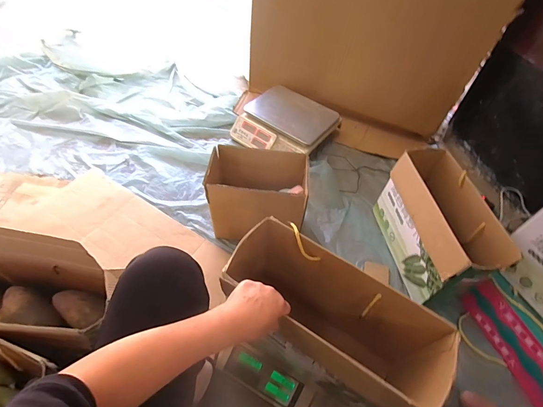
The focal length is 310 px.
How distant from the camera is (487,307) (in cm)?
79.7

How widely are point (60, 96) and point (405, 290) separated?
5.048 feet

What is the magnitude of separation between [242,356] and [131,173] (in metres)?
0.756

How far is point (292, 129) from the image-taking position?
1.186m

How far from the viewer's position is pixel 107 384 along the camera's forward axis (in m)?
0.314

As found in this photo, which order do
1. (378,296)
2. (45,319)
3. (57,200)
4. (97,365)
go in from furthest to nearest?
(57,200), (45,319), (378,296), (97,365)

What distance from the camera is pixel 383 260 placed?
96.5 centimetres

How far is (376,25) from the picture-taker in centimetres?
115.3

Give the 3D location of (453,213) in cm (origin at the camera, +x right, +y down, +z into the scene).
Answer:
(51.1, 2.7, 85.7)

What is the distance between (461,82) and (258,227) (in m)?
0.964

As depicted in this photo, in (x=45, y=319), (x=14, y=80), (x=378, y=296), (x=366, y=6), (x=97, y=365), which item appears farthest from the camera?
(x=14, y=80)

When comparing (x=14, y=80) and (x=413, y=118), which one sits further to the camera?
(x=14, y=80)

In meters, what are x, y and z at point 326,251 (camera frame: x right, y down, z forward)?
(0.100, 0.087, 0.562)

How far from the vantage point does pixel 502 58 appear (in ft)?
3.401

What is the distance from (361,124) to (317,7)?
1.596ft

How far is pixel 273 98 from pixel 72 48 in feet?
3.036

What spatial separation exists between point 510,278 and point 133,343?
87.8 cm

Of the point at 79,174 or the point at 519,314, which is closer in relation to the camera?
the point at 519,314

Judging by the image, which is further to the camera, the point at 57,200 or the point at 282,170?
the point at 57,200

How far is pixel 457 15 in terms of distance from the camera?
100.8cm

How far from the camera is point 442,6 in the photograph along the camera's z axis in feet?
3.368

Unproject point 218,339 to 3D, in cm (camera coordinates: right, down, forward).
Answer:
(-6.7, 17.2, 39.2)

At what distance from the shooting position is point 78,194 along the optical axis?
1050mm
